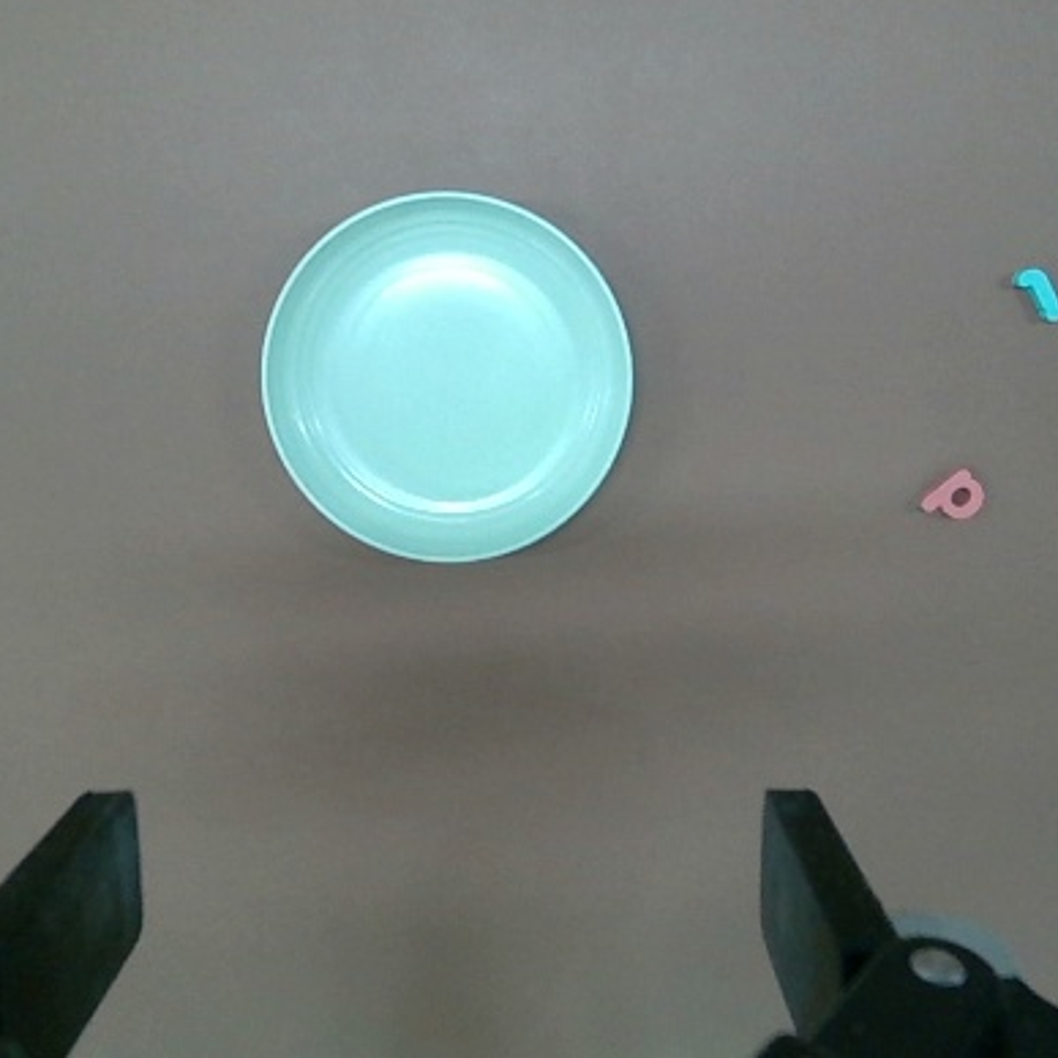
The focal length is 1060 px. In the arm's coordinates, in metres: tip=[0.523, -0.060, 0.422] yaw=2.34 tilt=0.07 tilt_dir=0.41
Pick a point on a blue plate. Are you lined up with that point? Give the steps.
Blue plate: at (448, 361)
Where the gripper would land: (521, 411)
Offset right in the picture ~ -0.039 m
Offset up in the picture ~ 0.028 m
Picture right, in the arm's axes = (cos(yaw), sin(yaw)) = (cos(2.34), sin(2.34)) = (-0.696, 0.718)
Picture up, in the arm's axes = (-sin(yaw), cos(yaw)) = (-0.718, -0.696)
Move = offset right * picture right + offset up * picture up = -0.039 * (-0.696, 0.718) + 0.028 * (-0.718, -0.696) = (0.007, -0.047) m
Goal = tip + move = (0.523, -0.060) + (0.007, -0.047) = (0.530, -0.107) m
Length of the move = sqrt(0.007**2 + (-0.047)**2) = 0.048 m
Lined up (within 0.02 m)? 0.048 >= 0.02, so no
